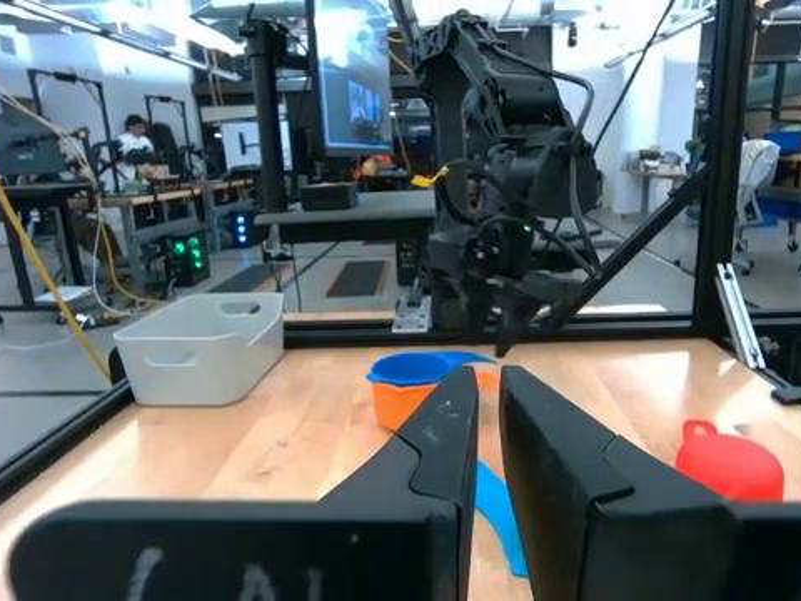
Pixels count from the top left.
Query: Along the approach direction, how far is the red cup at (726, 461) past the fingertips (centimetres)? Roughly is fine. Answer in JSON.
Result: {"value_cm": 22}
Query: For pointing straight at the red cup at (726, 461), is the needed shift up or down in the camera frame? Answer in JSON.
Result: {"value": "down"}
Query: Does the red cup at (726, 461) lie left or right of the jaws? Answer in JSON.
Result: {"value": "right"}
